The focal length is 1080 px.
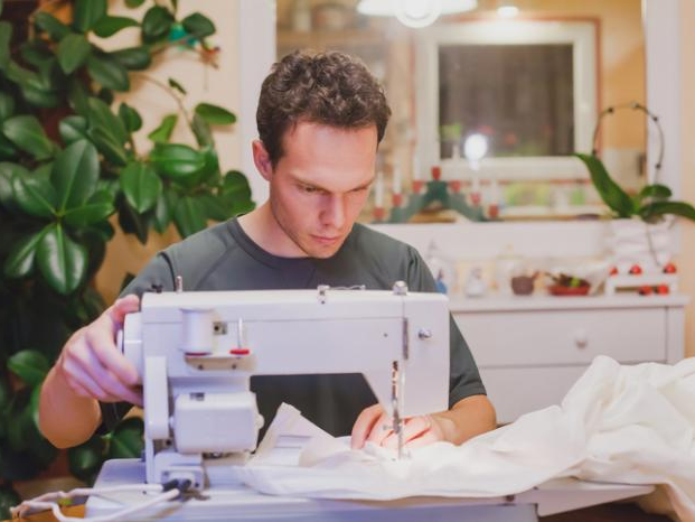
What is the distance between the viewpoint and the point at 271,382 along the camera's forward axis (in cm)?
180

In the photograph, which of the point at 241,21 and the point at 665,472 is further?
the point at 241,21

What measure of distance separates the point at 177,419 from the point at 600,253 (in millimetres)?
2594

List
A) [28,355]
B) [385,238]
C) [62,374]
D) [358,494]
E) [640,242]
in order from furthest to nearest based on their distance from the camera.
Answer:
1. [640,242]
2. [28,355]
3. [385,238]
4. [62,374]
5. [358,494]

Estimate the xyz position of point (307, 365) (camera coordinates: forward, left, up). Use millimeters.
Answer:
(1407, 52, -136)

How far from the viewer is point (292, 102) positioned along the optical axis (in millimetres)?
1643

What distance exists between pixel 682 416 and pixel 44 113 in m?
2.52

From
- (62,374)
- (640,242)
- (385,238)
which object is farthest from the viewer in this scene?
(640,242)

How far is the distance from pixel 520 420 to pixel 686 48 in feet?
8.63

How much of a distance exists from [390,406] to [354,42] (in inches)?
94.8

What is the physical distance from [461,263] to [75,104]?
54.1 inches

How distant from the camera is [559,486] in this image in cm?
134

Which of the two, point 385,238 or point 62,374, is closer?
point 62,374

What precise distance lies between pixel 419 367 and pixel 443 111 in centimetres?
235

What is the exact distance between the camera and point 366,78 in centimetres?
167

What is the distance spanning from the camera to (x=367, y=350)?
4.69 feet

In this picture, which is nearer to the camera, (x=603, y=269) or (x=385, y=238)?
(x=385, y=238)

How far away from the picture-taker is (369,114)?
1630 millimetres

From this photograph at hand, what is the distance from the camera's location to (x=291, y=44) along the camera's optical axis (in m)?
3.64

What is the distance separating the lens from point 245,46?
356 centimetres

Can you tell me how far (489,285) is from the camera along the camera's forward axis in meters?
3.67

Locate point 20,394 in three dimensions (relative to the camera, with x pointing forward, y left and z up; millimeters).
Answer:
(3041, 917, -375)

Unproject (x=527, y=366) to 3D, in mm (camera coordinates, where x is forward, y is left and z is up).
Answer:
(3270, -544, -319)
